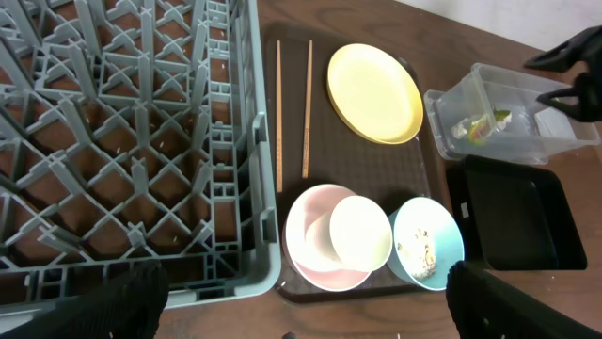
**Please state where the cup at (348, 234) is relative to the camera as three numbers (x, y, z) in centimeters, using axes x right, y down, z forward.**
(4.5, 6.5, 30.7)

